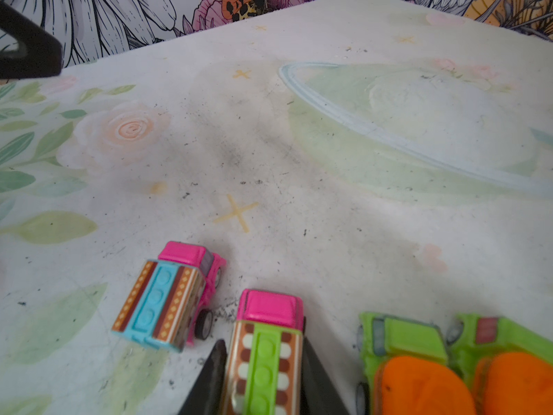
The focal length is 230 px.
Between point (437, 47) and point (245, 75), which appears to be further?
point (437, 47)

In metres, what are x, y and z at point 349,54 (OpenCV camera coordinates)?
(0.087, -0.172, 0.295)

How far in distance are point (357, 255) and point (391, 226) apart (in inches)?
1.25

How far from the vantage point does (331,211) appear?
0.506 feet

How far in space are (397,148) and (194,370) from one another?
0.20 metres

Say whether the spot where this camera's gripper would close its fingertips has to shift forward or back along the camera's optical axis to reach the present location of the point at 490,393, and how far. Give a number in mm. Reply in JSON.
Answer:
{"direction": "back", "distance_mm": 19}

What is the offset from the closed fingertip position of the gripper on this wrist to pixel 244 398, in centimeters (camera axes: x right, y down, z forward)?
(-0.3, -0.1, -2.4)

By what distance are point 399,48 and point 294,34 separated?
13.6cm

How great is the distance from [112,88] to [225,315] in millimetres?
273

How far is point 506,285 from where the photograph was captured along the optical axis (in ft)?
0.42

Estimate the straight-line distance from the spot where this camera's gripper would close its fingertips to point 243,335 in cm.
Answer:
1.9

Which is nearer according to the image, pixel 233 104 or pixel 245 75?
pixel 233 104

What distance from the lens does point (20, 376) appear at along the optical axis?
0.10 meters

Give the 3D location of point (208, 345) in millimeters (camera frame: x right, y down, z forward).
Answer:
(-33, 62, 106)

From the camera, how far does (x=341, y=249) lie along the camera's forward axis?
13.8 cm

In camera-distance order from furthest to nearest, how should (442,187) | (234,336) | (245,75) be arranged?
(245,75) → (442,187) → (234,336)

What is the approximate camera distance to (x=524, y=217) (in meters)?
0.15

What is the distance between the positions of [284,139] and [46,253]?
0.591 ft

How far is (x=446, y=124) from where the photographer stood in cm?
21.0

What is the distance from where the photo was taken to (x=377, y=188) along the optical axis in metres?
0.17

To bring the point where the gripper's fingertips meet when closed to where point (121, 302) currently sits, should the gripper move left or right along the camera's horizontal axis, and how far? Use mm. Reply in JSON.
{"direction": "left", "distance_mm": 76}

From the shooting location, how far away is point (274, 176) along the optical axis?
17.3 cm

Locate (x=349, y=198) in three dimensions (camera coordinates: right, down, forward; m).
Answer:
(0.049, -0.005, 0.161)

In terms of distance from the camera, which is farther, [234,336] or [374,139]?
[374,139]

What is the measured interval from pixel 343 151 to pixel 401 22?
28.9 centimetres

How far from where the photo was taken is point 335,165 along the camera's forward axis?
180mm

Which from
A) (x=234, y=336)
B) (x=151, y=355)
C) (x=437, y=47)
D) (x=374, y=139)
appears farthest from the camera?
(x=437, y=47)
